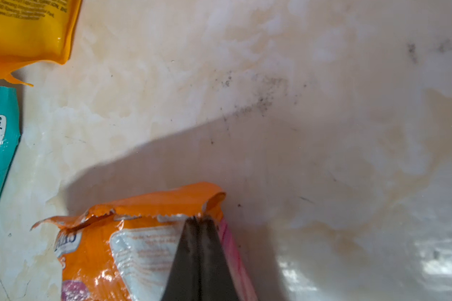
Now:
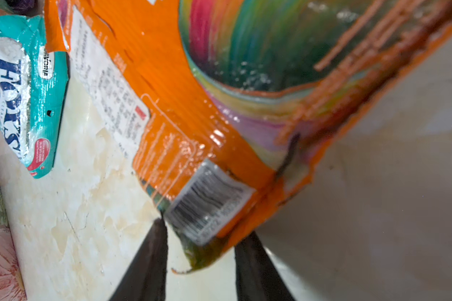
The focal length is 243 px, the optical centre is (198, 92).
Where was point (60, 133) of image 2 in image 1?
[2, 196]
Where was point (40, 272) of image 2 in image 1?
out of view
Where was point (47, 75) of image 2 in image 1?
out of view
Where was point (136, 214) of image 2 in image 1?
hidden
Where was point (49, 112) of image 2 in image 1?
out of view
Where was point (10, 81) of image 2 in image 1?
out of view
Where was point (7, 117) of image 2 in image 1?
out of view
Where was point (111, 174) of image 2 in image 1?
hidden
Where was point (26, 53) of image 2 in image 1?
out of view
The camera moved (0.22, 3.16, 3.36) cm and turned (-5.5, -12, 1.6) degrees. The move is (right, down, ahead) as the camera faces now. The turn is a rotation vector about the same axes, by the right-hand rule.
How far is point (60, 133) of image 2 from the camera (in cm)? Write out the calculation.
Same point in image 1: (2, 196)
Lens distortion: small, but non-square pixels can throw off triangulation
Depth by eye ≈ 21.0 cm
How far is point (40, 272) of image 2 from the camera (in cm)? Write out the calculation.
Same point in image 1: out of view, so can't triangulate
Depth by eye ≈ 28.0 cm
